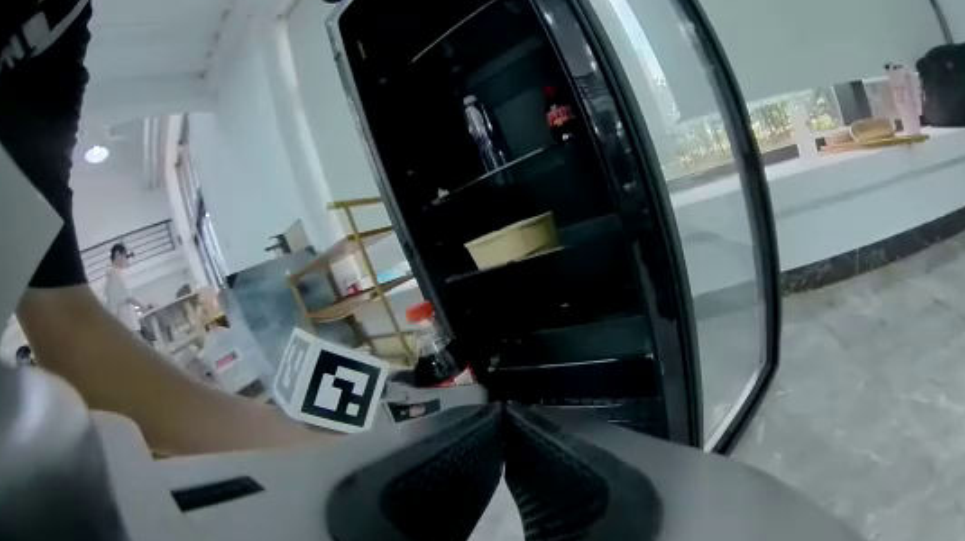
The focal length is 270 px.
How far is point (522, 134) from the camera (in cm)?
59.7
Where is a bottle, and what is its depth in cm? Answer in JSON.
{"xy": [480, 127], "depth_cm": 58.8}
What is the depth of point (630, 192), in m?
0.235
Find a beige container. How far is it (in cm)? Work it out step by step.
Pixel: (533, 235)
Edges: (472, 256), (554, 228)
Apparent size = sqrt((554 - 472)**2 + (256 - 228)**2) = 87 px
True size ~ 14.7 cm
Depth = focal length * true size / apparent size = 270 * 14.7 / 87 = 45.6 cm
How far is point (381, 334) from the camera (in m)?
1.431
